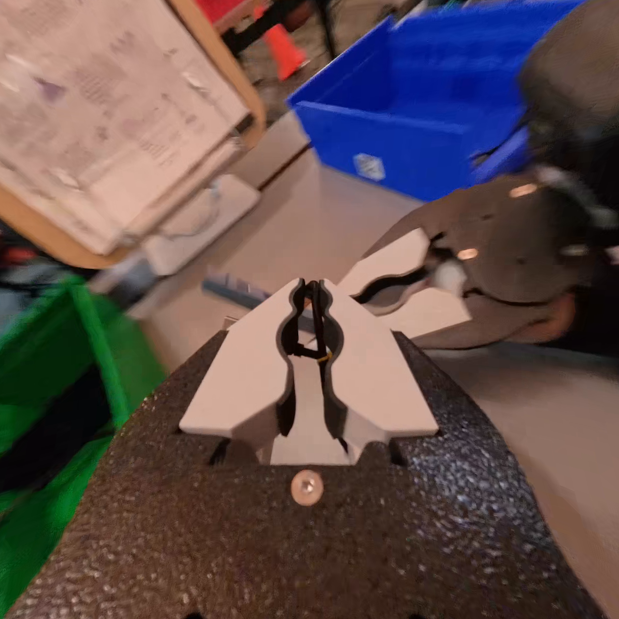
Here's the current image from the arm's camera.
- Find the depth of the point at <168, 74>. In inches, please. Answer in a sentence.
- The distance between the lens and the point at <168, 74> is 12.7 inches.
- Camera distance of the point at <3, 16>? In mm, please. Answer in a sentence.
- The distance between the lens and the point at <3, 16> is 259 millimetres.
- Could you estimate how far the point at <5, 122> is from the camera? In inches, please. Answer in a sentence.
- Measured from the camera, the point at <5, 122> is 10.8 inches away.
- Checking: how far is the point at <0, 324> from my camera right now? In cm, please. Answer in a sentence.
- From the viewpoint of this photo, the point at <0, 324> is 230.3 centimetres away.
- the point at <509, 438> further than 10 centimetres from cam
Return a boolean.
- True
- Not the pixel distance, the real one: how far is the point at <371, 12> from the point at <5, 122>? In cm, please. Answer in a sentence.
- Going straight from the point at <371, 12> to the point at <5, 122> covers 411.3 centimetres.
